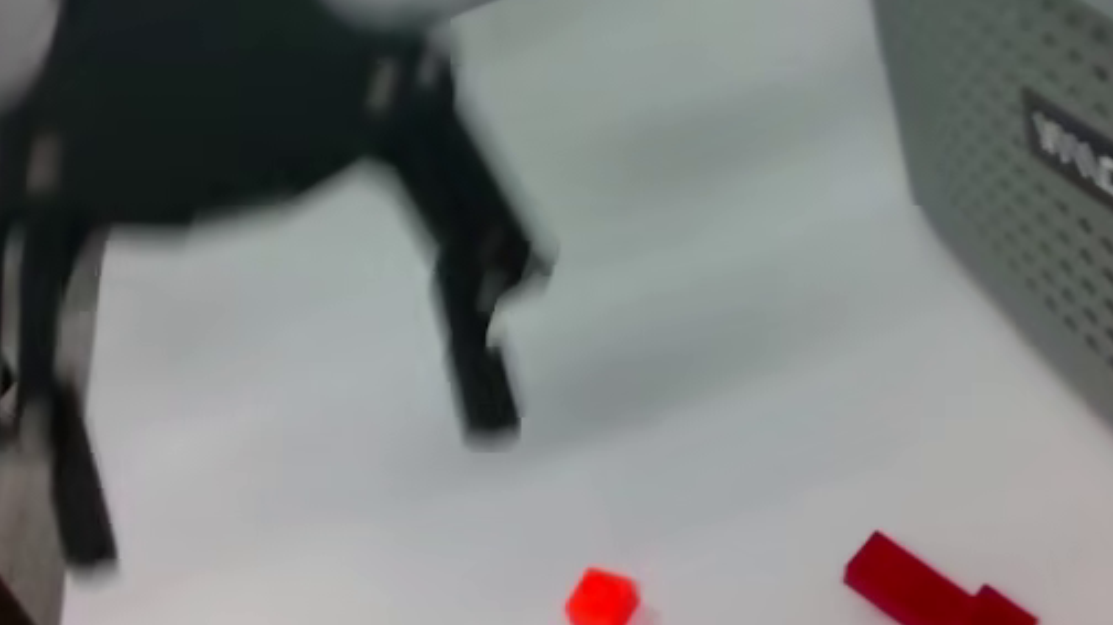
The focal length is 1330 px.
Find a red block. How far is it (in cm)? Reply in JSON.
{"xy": [601, 606], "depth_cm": 39.2}
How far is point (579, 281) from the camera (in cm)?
53.1
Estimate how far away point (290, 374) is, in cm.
53.9
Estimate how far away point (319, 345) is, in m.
0.549
